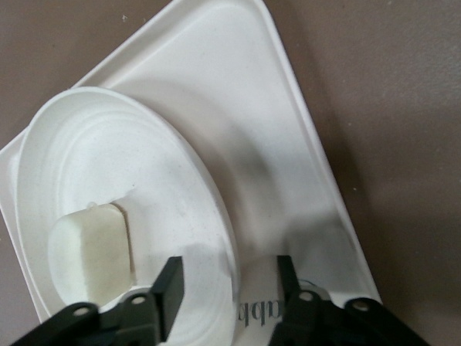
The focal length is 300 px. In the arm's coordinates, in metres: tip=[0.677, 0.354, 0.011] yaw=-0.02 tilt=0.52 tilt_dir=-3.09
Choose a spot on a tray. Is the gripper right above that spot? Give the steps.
Tray: pixel (206, 63)
Spot straight below the gripper: (231, 268)
Gap right in the picture ≈ -0.015 m
Gap up in the picture ≈ 0.112 m
Picture right, in the arm's axes = (cos(yaw), sin(yaw)) = (cos(-0.02), sin(-0.02)) = (1.000, -0.020)
Picture up, in the arm's axes = (-sin(yaw), cos(yaw)) = (0.020, 1.000)
Move = gap right × picture right + gap up × picture up = -0.015 × (1.000, -0.020) + 0.112 × (0.020, 1.000) = (-0.013, 0.112) m
Target = tip + move = (0.677, 0.354) + (-0.013, 0.112) = (0.664, 0.466) m
Distance to move = √((-0.013)² + 0.112²) = 0.113 m
Lined up (within 0.02 m)? 0.113 ≥ 0.02, so no
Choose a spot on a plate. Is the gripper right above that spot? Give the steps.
Plate: pixel (96, 147)
Spot straight below the gripper: (231, 268)
Gap right in the picture ≈ -0.103 m
Gap up in the picture ≈ 0.064 m
Picture right, in the arm's axes = (cos(yaw), sin(yaw)) = (cos(-0.02), sin(-0.02)) = (1.000, -0.020)
Picture up, in the arm's axes = (-sin(yaw), cos(yaw)) = (0.020, 1.000)
Move = gap right × picture right + gap up × picture up = -0.103 × (1.000, -0.020) + 0.064 × (0.020, 1.000) = (-0.102, 0.066) m
Target = tip + move = (0.677, 0.354) + (-0.102, 0.066) = (0.575, 0.420) m
Distance to move = √((-0.102)² + 0.066²) = 0.121 m
Lined up (within 0.02 m)? 0.121 ≥ 0.02, so no
